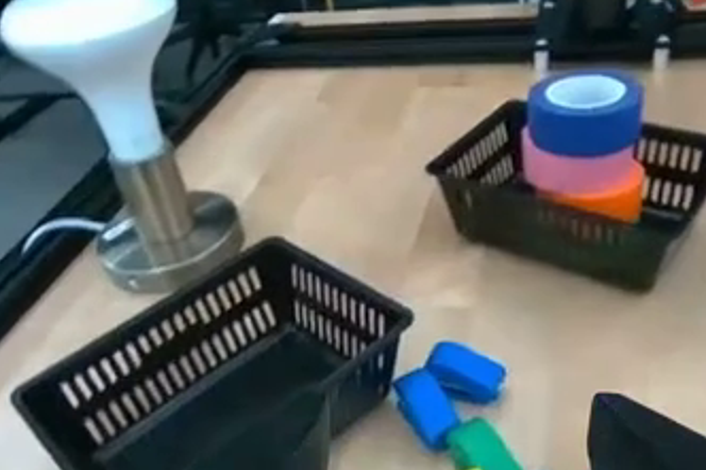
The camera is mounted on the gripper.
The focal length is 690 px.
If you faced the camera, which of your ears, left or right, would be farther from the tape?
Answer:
right
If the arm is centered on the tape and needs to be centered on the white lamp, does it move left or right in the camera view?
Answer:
left
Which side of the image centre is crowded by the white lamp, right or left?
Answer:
left
